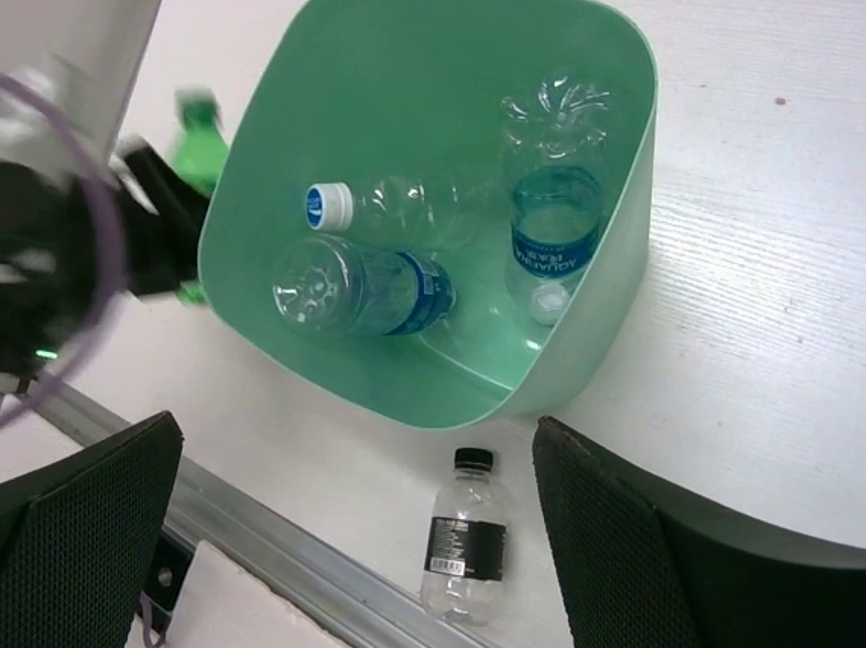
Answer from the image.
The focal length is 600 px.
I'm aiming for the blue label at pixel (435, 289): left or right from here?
right
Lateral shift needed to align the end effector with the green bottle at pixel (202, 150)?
12.2 cm to the left
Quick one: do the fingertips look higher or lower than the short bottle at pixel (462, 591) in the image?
higher
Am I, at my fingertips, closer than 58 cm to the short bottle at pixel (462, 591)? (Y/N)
Y
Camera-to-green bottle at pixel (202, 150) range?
42.0 cm
